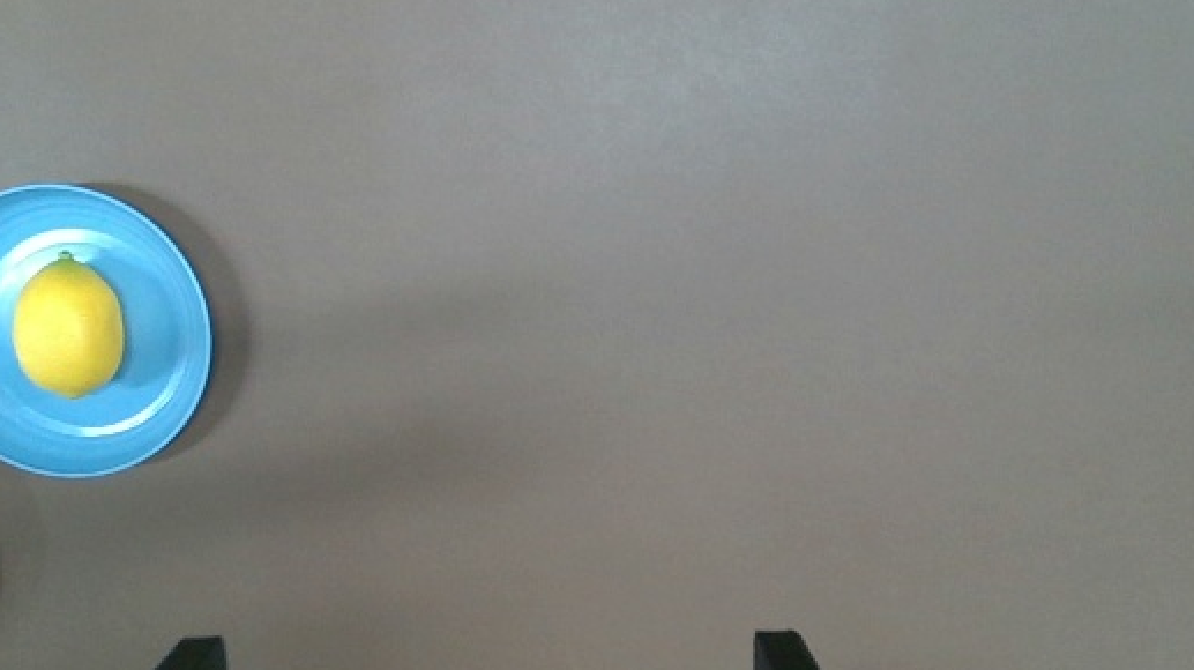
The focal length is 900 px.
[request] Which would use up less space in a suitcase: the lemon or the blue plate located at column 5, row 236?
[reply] The lemon
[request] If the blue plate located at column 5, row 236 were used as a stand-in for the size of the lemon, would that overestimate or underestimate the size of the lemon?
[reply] Overestimate
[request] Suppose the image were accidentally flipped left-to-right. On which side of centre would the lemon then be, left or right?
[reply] Right
